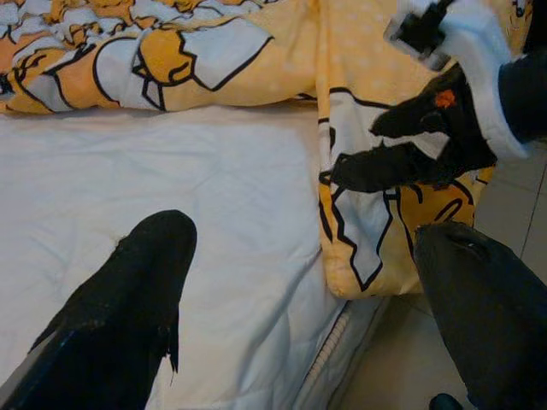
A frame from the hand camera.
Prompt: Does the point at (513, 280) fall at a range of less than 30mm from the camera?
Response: no

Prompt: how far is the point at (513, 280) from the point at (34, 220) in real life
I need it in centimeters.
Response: around 40cm

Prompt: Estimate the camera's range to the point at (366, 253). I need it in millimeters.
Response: around 316mm

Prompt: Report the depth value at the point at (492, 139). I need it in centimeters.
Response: around 18cm

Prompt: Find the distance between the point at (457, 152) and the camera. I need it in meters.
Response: around 0.19m

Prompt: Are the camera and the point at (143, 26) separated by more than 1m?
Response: no

